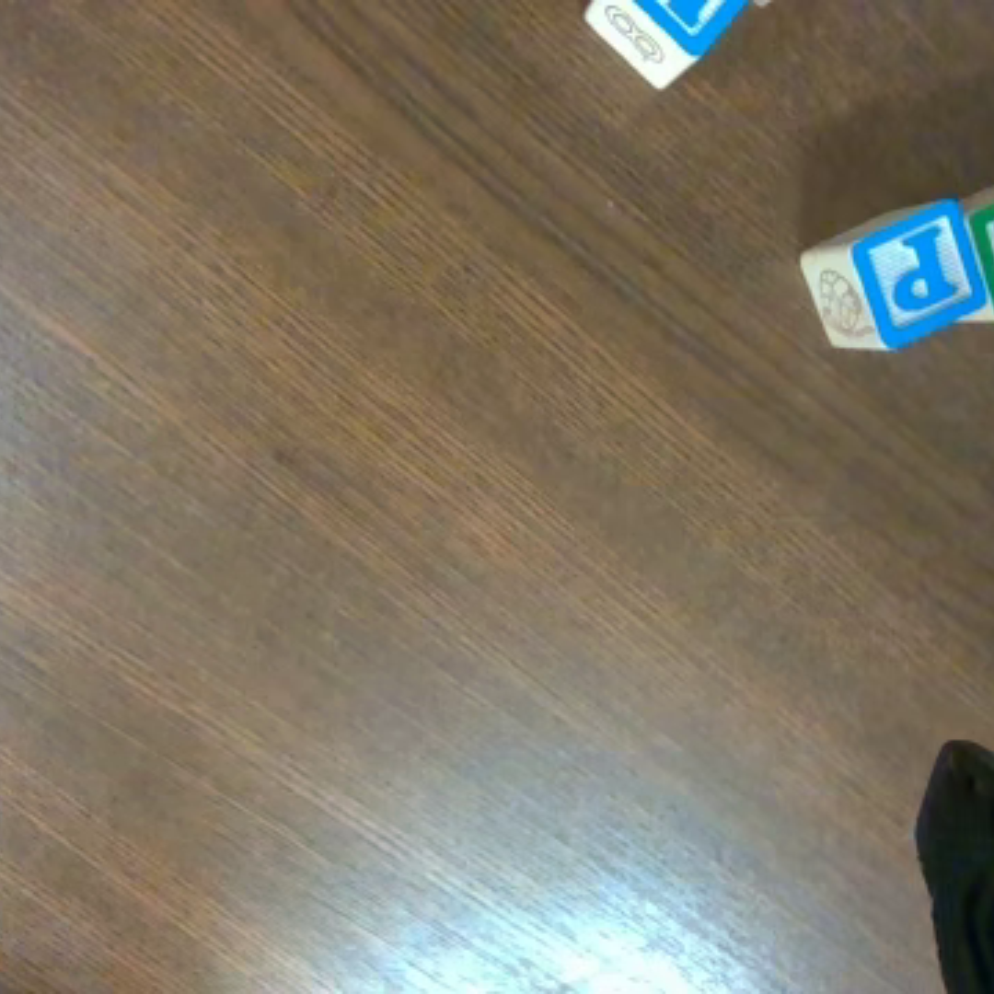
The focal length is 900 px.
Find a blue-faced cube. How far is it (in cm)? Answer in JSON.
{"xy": [893, 274], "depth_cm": 22.9}
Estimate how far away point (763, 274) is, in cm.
25.9
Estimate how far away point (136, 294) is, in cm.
25.5
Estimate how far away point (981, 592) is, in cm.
27.8
